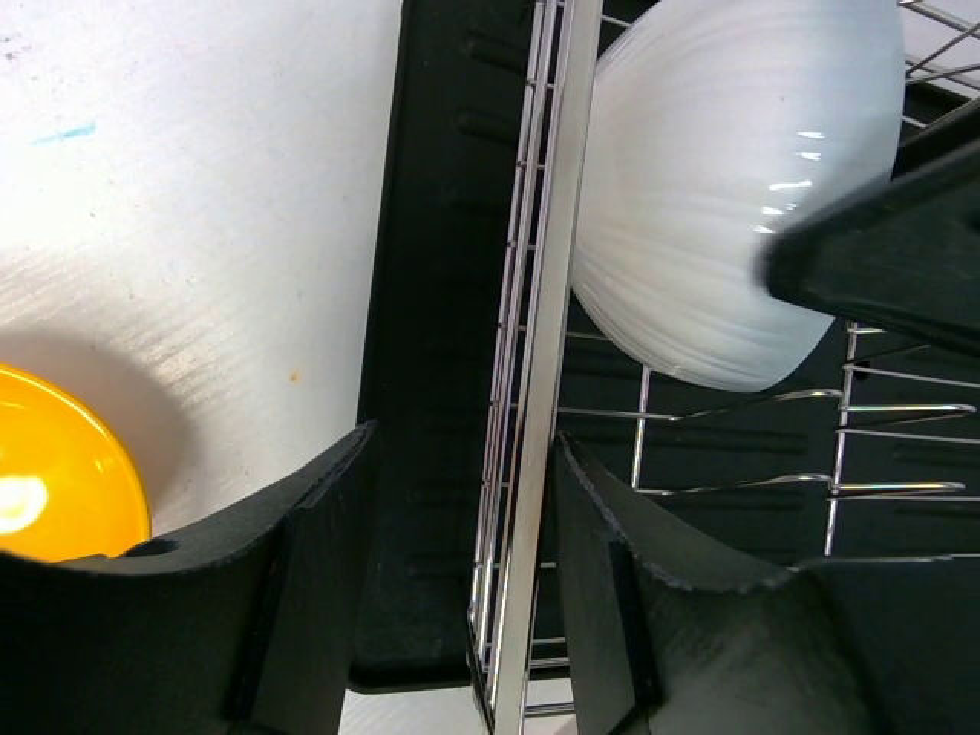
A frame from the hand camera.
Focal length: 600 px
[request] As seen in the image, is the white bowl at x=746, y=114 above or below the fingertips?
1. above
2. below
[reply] 1. above
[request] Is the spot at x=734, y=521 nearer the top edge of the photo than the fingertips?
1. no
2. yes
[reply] 1. no
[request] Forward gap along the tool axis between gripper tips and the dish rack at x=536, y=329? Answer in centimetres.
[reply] 1.3 centimetres.
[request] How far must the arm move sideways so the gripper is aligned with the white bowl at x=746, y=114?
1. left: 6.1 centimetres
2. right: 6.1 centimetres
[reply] 2. right: 6.1 centimetres
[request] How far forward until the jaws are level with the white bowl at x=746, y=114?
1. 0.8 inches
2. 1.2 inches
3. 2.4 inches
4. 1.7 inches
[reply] 4. 1.7 inches
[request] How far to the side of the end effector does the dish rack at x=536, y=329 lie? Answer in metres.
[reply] Right: 0.017 metres.
